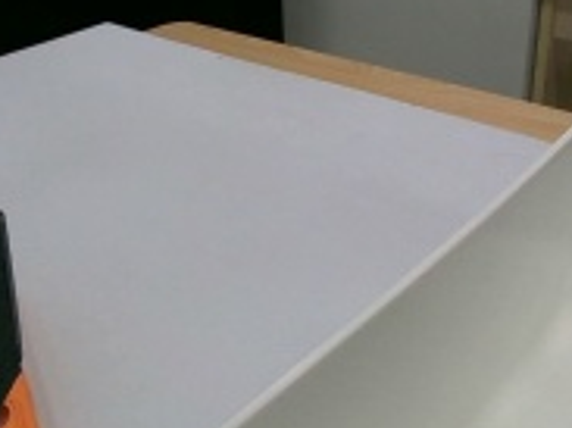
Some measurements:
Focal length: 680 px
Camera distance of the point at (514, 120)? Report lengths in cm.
51.3cm
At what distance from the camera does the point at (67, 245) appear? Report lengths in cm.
37.4cm
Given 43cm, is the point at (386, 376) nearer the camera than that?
yes
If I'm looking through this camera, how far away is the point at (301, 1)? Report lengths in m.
1.826m
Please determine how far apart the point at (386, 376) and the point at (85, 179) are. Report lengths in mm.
307mm
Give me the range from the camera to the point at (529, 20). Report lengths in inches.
57.6in
